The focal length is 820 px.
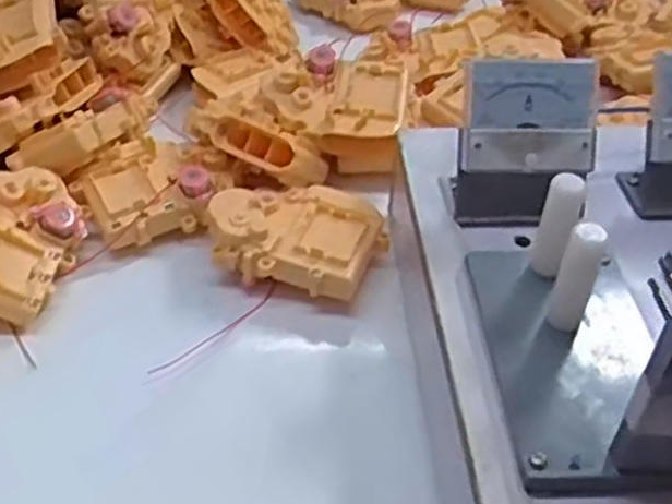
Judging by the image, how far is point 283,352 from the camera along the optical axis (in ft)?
1.47

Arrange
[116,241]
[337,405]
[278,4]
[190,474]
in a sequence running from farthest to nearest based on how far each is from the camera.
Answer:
[278,4] → [116,241] → [337,405] → [190,474]

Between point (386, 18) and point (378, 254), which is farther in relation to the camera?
point (386, 18)

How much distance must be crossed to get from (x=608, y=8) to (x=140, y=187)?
1.494 feet

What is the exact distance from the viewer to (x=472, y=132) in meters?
0.40

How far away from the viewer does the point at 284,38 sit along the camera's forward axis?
65.2 cm

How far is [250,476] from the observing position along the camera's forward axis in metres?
0.39

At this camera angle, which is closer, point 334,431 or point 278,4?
point 334,431

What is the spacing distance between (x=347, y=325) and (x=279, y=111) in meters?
0.15

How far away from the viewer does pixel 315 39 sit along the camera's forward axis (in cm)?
72.8

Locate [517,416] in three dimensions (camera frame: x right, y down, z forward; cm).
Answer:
(7.2, 6.5, 33.7)

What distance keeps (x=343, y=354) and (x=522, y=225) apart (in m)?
0.12

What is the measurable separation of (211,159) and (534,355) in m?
0.24

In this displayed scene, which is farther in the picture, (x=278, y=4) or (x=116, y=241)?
(x=278, y=4)

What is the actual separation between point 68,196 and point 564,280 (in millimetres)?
294

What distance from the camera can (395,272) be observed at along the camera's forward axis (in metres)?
0.50

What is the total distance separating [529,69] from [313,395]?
0.20 meters

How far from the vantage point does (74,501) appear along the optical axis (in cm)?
37.6

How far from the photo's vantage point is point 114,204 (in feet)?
1.58

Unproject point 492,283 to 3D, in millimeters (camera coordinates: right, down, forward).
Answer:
(72, 14, 387)

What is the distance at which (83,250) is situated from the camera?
492 millimetres

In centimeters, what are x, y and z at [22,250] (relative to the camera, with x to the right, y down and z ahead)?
(-17.5, -0.1, 45.0)

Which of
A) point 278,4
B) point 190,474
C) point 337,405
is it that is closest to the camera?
point 190,474
